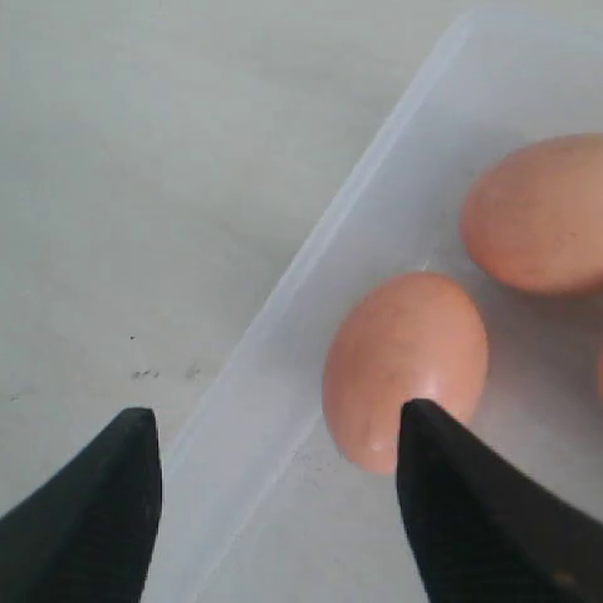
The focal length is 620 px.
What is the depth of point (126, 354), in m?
0.268
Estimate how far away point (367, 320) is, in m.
0.168
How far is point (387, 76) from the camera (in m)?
0.239
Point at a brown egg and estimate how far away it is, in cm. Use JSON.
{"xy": [408, 369], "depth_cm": 15.7}
